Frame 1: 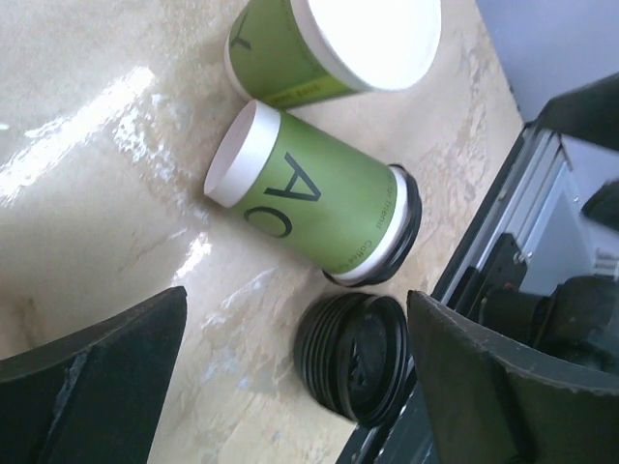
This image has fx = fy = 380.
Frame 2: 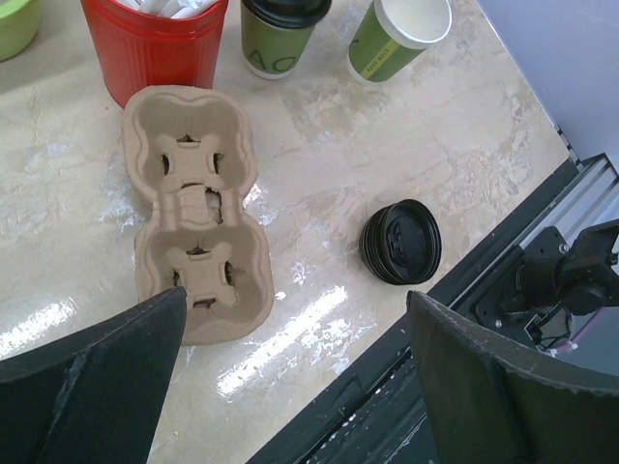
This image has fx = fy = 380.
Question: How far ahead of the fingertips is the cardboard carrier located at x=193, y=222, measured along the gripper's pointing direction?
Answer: 12.7 centimetres

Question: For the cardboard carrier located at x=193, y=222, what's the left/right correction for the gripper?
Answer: Left by 8.8 centimetres

